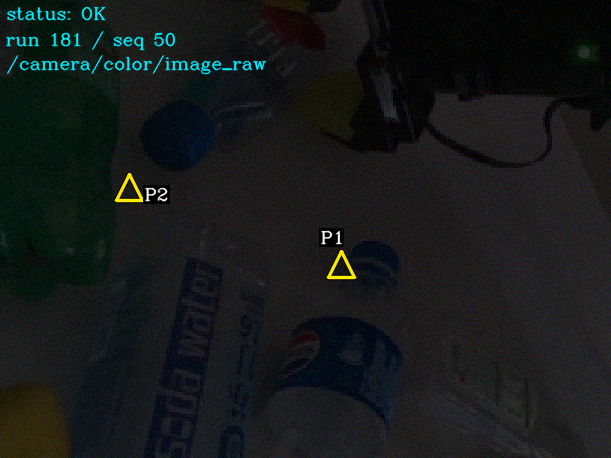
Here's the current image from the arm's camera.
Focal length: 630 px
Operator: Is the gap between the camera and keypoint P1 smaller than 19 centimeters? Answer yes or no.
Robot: No.
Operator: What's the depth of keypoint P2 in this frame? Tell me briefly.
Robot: The camera sees keypoint P2 at a depth of 31 centimeters.
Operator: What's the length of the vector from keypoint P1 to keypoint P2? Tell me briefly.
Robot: The straight-line distance between keypoint P1 and keypoint P2 is 14 centimeters.
